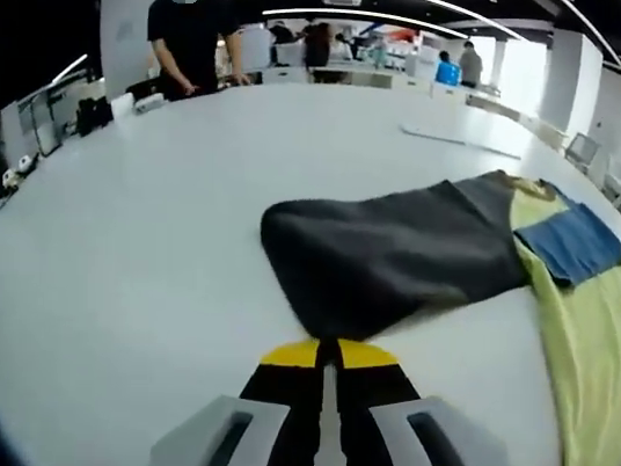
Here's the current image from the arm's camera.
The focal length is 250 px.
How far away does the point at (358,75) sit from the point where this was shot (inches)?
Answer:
148.4 inches
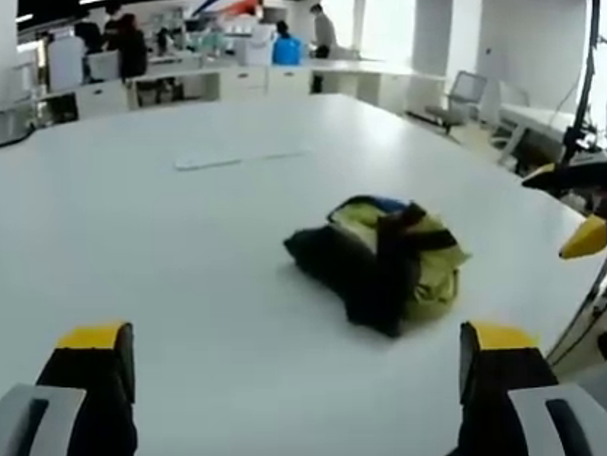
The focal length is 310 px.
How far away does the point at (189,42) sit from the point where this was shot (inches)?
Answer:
184.6 inches
